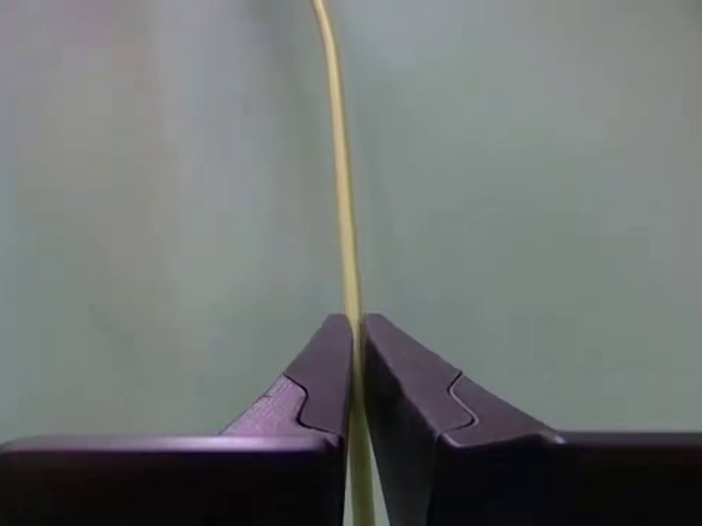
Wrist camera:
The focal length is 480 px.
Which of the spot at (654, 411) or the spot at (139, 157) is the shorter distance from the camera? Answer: spot at (654, 411)
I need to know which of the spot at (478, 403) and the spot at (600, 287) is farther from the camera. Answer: spot at (600, 287)
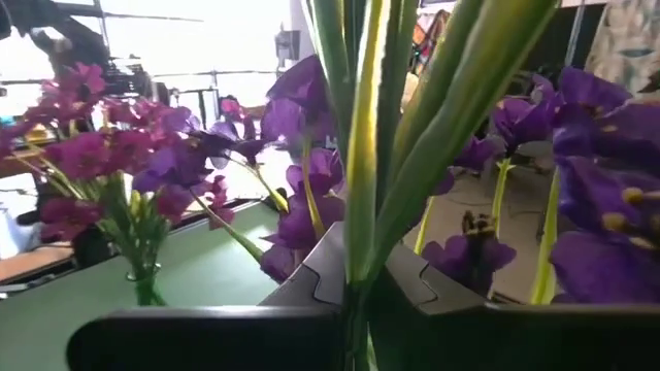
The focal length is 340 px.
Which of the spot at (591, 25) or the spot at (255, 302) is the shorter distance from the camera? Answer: spot at (255, 302)
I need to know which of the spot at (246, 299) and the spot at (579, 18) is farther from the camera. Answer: spot at (579, 18)
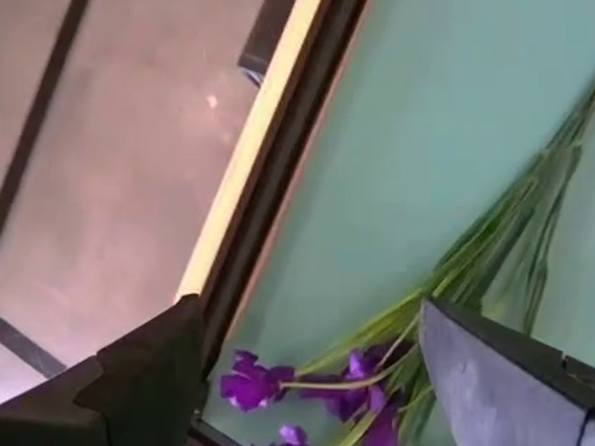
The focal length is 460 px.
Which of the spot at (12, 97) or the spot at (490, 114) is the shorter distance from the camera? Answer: spot at (490, 114)
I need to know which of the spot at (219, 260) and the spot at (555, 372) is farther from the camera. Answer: spot at (219, 260)
